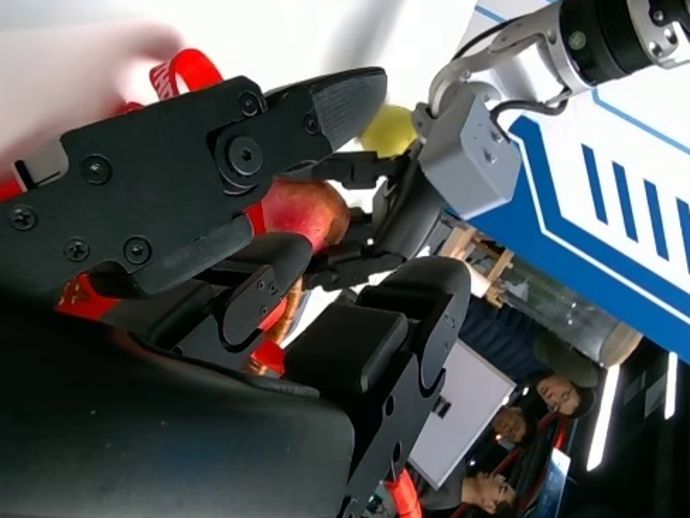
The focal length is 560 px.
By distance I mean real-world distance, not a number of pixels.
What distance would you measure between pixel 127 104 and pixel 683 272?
44.85 inches

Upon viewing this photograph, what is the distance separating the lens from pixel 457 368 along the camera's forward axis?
1.77m

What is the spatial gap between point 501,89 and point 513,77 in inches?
0.49

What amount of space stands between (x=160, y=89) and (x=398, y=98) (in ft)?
1.25

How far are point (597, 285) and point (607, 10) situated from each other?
3.131ft

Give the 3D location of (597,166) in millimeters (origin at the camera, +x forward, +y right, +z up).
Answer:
(1080, 495, 182)

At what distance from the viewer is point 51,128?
222mm

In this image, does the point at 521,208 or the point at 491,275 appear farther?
the point at 491,275

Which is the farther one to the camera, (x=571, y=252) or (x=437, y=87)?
(x=571, y=252)

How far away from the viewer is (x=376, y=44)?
17.95 inches

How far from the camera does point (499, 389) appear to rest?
168.5cm

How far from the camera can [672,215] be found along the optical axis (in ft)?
3.46

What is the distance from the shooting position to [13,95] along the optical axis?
0.654ft

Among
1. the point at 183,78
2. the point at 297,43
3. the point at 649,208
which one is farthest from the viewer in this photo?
the point at 649,208

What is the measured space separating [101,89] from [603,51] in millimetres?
297

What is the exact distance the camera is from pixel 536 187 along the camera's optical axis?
1.16 metres

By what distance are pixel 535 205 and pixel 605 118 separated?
23.2 cm

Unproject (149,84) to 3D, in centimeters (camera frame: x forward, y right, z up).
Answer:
(25.7, -9.0, 8.0)

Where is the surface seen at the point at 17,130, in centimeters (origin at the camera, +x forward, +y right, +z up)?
(21.0, -12.3, 4.8)

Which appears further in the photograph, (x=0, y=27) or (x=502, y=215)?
(x=502, y=215)

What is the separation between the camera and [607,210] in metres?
1.11

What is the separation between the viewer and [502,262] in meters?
1.51

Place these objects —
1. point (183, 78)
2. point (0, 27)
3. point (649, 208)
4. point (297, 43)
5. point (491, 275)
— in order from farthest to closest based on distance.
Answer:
point (491, 275) → point (649, 208) → point (297, 43) → point (183, 78) → point (0, 27)
